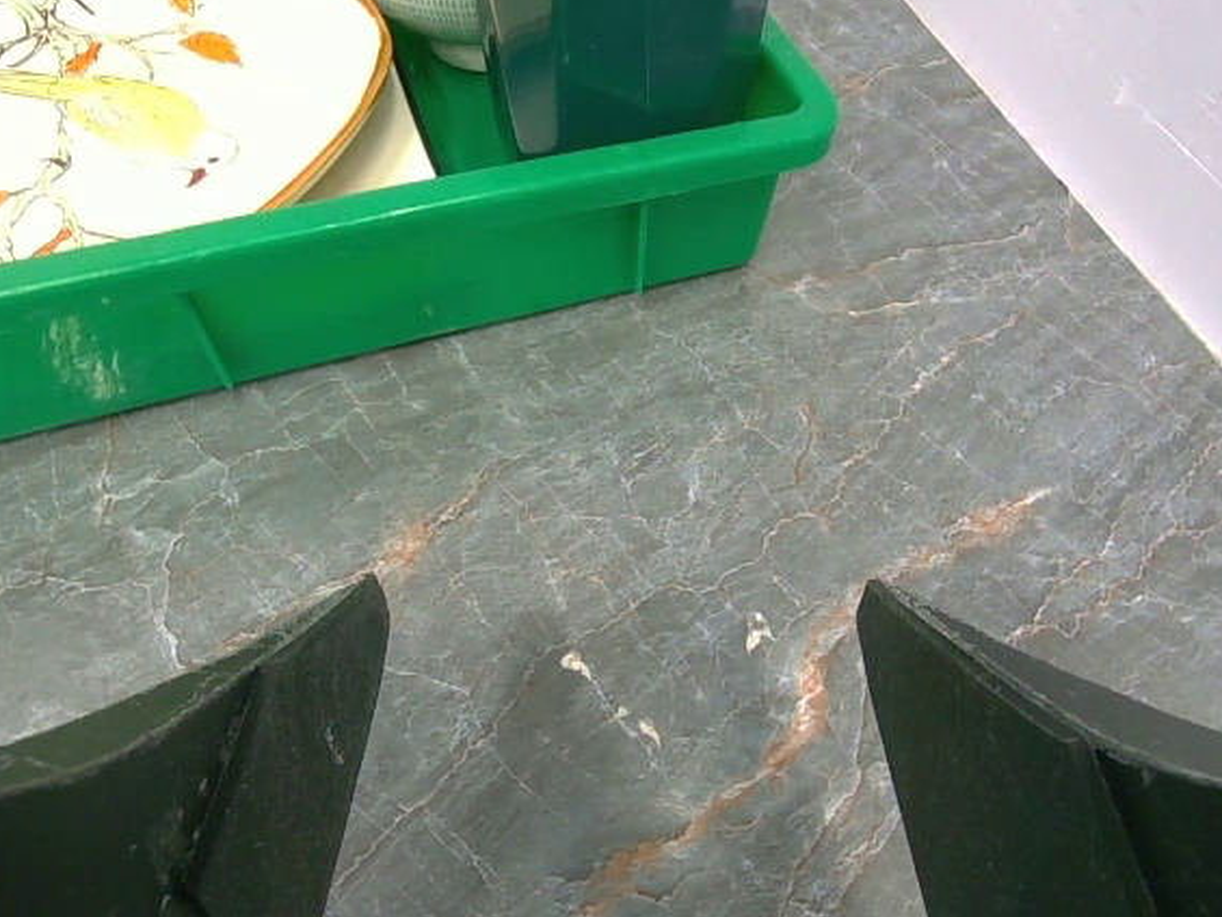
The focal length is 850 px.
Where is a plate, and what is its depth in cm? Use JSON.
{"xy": [130, 100], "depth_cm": 28.6}
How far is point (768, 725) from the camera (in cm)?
20.6
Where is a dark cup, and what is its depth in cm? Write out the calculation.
Location: (606, 52)
Edges: (489, 61), (755, 61)
Span in pixels = 755 - 489 = 266 px
Actual span ~ 7.5 cm
Distance = focal length * actual span / span in pixels = 850 * 7.5 / 266 = 24.0 cm
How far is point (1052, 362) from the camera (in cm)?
27.3
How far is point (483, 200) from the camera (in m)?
0.21
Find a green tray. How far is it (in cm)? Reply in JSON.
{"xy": [83, 334], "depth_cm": 21.0}
